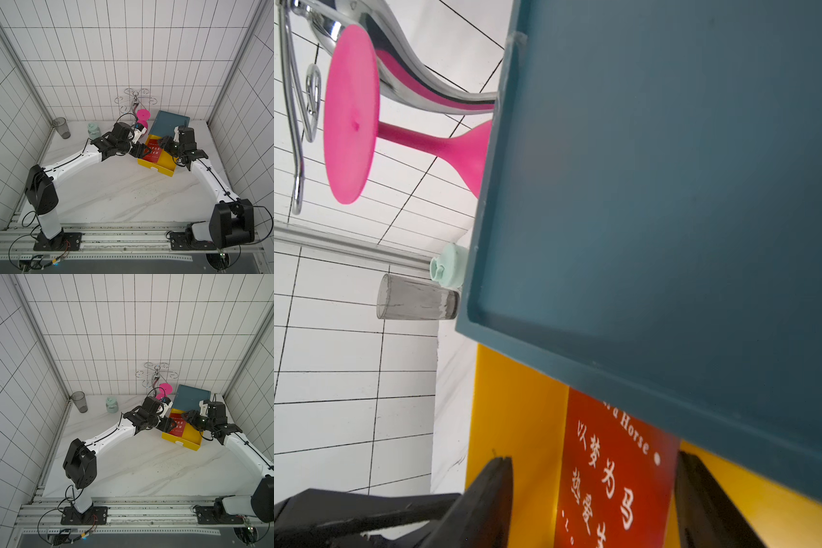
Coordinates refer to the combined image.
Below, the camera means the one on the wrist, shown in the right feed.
Does the extended centerline of the gripper come within 3 cm of the red postcard @ <611, 491>? Answer yes or no.
=> No.
Would the red postcard @ <611, 491> remain out ahead of the end effector after it moves 1 cm forward? Answer yes or no.
=> Yes.
